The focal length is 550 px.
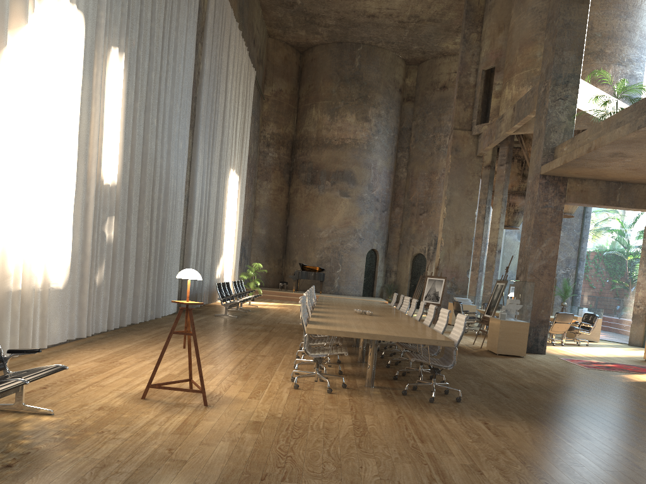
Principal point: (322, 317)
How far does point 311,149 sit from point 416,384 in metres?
20.8

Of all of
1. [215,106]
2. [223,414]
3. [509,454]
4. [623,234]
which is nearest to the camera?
[509,454]

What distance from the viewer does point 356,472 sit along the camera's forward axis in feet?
12.8

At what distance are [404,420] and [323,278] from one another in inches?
750

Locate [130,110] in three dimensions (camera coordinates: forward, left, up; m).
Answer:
(9.14, 3.18, 3.40)

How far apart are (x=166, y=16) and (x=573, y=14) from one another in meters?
8.28

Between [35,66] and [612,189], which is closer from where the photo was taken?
[35,66]

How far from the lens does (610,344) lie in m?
16.4

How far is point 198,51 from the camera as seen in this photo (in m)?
13.6

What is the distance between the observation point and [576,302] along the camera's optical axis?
1160 inches

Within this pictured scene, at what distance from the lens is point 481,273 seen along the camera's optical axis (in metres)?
20.0

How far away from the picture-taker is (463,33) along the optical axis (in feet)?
60.4

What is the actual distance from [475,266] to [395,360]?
12.6 meters

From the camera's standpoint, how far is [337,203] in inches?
992

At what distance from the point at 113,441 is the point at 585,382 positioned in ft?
24.3

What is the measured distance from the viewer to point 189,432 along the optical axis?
14.5ft

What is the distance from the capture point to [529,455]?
4.67 metres

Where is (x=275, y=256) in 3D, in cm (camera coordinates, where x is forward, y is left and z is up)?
(2652, 228, 291)

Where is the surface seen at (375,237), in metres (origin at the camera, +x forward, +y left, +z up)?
(25.95, -2.44, 3.70)

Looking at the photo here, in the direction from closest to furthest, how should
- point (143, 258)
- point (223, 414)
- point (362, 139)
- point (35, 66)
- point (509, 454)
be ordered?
point (509, 454) < point (223, 414) < point (35, 66) < point (143, 258) < point (362, 139)

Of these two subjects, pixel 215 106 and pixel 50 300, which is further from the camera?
pixel 215 106

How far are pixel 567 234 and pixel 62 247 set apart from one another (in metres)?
16.0

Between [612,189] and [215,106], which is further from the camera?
[215,106]
